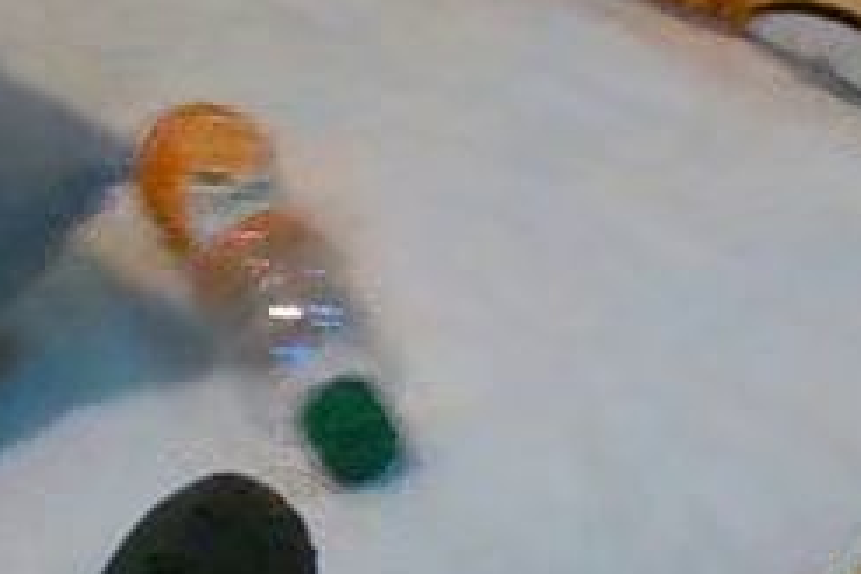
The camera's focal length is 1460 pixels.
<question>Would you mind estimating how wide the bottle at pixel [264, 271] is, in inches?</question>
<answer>About 1.8in.</answer>
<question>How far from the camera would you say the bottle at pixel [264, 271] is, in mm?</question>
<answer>The camera is 485mm from the bottle at pixel [264, 271].</answer>
